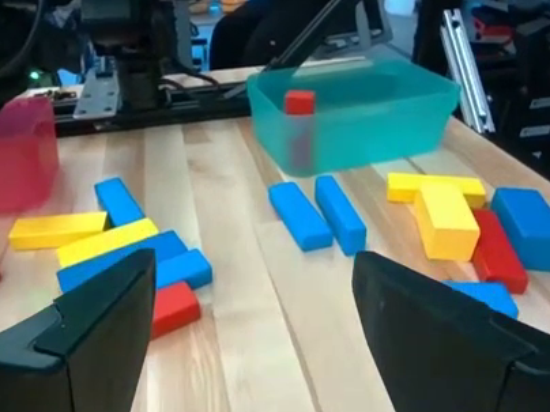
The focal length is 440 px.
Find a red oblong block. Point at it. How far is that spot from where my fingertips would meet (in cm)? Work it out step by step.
Where the fingertips would meet: at (257, 268), depth ≈ 11.0 cm
Red oblong block: at (177, 307), depth ≈ 27.4 cm
Forward = object depth - fingertip depth = 27.4 - 11.0 = 16.4 cm
Right of the fingertips ≈ -3.4 cm
Down from the fingertips ≈ 5.3 cm
Distance = √(forward² + right² + down²) = √(16.4² + (-3.4)² + 5.3²) = 17.6 cm
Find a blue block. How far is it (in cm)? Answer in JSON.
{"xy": [541, 239], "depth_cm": 28.9}
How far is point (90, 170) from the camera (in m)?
0.457
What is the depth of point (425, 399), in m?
0.076
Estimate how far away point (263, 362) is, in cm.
25.5
